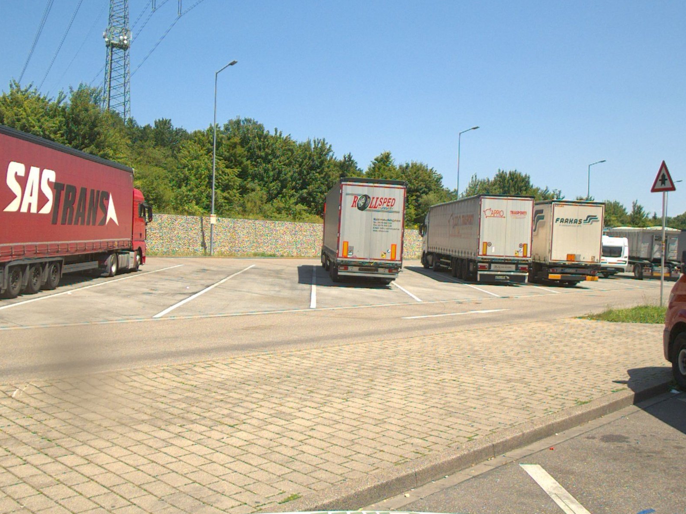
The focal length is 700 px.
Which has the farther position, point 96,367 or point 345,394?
point 96,367

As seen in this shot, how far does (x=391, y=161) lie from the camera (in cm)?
7069

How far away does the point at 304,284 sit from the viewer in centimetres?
2699

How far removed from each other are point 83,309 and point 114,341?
5.48 meters

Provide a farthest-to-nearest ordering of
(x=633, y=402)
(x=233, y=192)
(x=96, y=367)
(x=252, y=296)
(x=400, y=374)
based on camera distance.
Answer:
(x=233, y=192) > (x=252, y=296) > (x=96, y=367) > (x=400, y=374) > (x=633, y=402)

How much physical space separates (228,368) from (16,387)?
2.27 meters

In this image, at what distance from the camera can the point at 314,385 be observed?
723 cm

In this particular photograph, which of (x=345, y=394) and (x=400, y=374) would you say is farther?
(x=400, y=374)

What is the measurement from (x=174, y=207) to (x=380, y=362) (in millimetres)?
43214

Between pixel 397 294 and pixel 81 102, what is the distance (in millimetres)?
29662

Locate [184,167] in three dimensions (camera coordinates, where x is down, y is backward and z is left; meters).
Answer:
(-6.40, -52.17, 11.93)

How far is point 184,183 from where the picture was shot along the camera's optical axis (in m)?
51.4

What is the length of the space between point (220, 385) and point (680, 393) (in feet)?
17.0

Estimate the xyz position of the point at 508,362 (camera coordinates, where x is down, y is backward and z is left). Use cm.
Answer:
(133, -923, -218)

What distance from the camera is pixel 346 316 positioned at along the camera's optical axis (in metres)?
16.2

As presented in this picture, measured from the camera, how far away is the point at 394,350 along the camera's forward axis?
9.86 meters

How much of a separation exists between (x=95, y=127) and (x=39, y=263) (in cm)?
2871

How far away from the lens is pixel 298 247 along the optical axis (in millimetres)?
54570

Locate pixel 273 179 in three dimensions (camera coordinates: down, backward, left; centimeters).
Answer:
(-621, -5786, 579)

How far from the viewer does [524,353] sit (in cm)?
989

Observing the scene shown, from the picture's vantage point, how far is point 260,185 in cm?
5608

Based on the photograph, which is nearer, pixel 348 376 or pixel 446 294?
pixel 348 376

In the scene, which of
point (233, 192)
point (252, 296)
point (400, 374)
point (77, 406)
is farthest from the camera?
point (233, 192)
